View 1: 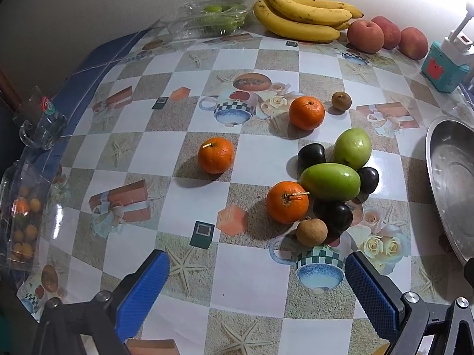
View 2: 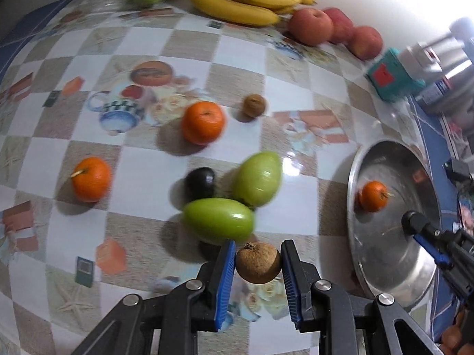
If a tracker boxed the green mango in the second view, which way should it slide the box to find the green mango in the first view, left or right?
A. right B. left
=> A.
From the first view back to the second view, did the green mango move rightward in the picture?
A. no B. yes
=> A.
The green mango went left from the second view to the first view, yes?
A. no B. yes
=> A.
